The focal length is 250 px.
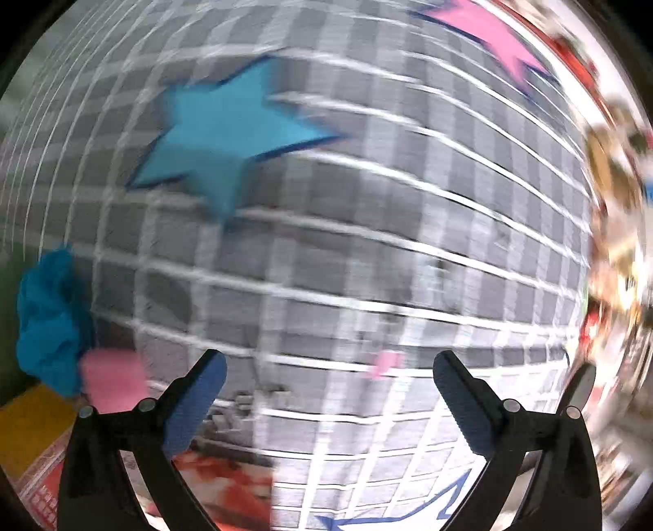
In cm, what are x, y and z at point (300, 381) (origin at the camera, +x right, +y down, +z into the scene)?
(-1.6, 5.7, 13.1)

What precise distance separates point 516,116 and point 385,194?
15.5 centimetres

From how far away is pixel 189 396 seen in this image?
0.233ft

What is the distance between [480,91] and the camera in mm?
126

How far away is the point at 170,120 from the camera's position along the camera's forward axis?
105 mm

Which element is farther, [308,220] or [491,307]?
[491,307]

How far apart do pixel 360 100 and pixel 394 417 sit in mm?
196

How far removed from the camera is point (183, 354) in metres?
0.120

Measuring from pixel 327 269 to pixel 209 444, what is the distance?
139 mm

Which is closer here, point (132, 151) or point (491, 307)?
point (132, 151)

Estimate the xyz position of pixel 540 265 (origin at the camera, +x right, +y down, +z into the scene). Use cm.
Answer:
(16.8, -1.1, 14.9)

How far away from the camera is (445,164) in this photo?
12.9cm

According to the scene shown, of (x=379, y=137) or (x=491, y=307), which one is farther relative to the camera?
(x=491, y=307)

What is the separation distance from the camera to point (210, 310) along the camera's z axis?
0.120 metres

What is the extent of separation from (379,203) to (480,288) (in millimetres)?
86

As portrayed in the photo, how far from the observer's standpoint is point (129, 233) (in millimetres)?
109

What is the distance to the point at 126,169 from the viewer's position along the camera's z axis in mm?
104

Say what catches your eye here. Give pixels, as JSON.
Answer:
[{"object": "pink sponge", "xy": [110, 382]}, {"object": "blue fluffy cloth", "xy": [48, 322]}]
